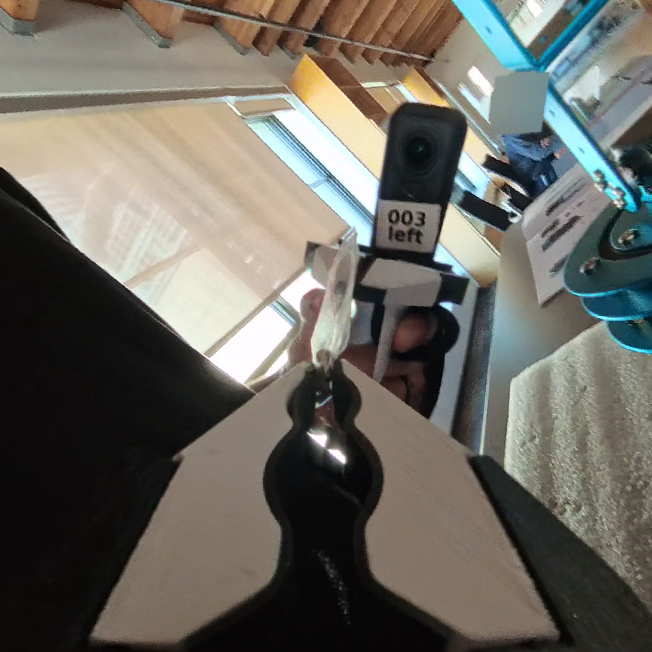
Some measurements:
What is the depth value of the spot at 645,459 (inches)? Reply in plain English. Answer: The spot at 645,459 sits about 7.3 in away.
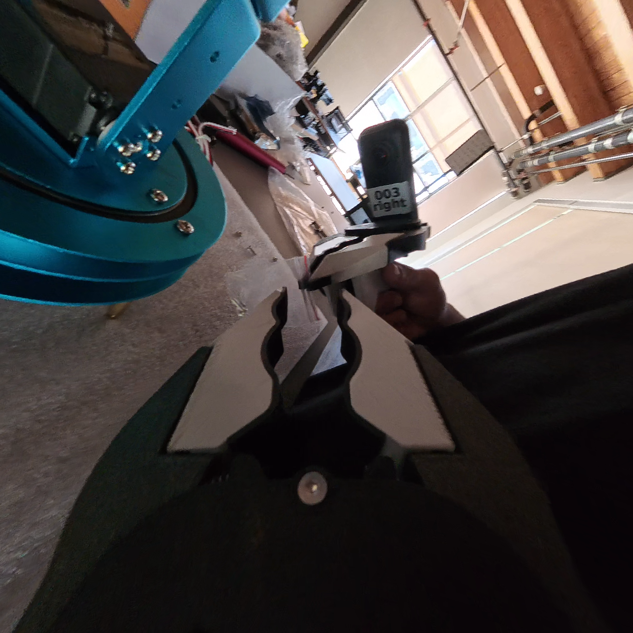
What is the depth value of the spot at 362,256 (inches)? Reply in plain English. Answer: The spot at 362,256 sits about 6.7 in away.
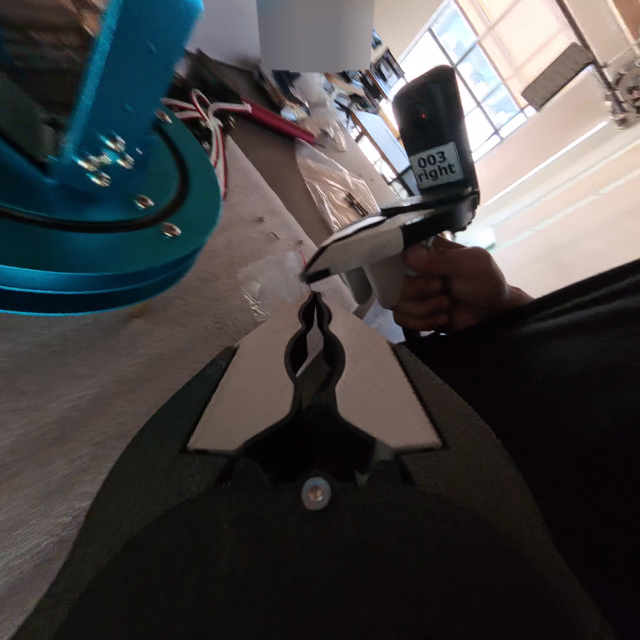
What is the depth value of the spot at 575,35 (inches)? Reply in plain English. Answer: The spot at 575,35 sits about 151.4 in away.
